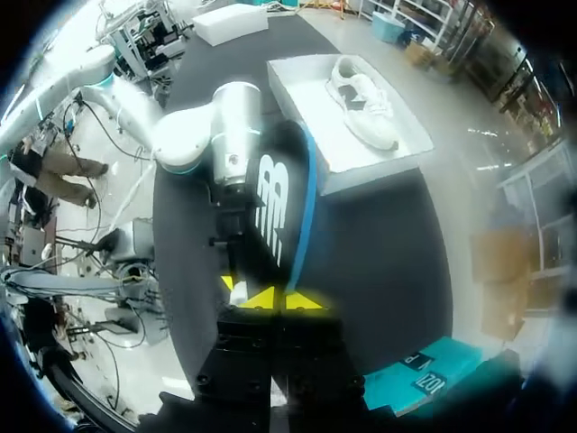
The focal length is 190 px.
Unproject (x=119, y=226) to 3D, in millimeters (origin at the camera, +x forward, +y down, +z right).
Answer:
(865, 58, -1016)

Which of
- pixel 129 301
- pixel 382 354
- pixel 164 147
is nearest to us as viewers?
pixel 164 147

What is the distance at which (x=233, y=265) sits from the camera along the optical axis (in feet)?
1.137

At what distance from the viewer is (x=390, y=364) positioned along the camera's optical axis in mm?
291

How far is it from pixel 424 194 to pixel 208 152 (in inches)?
19.97

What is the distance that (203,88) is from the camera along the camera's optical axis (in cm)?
49.9

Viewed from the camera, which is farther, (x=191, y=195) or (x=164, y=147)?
(x=191, y=195)

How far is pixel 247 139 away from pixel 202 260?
26.0 centimetres

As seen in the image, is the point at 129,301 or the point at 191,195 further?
the point at 129,301

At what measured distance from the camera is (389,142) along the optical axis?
0.358 meters

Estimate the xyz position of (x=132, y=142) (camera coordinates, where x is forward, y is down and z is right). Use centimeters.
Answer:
(141.9, -77.9, -156.0)

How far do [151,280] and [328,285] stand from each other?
3.646 feet

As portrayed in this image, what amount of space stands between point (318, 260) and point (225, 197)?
0.692ft

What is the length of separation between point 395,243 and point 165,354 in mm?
1604

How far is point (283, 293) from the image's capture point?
10.5 cm

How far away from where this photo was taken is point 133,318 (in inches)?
28.66

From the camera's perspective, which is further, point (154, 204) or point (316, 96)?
point (316, 96)

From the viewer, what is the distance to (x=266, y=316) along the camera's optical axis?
8.1 cm

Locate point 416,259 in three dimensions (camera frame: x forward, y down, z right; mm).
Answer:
(349, 95, 305)

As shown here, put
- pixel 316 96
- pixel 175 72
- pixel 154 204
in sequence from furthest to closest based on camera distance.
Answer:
1. pixel 175 72
2. pixel 316 96
3. pixel 154 204

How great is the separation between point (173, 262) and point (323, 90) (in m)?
0.607

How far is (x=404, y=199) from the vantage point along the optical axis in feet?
1.251

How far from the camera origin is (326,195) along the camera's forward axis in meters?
0.392
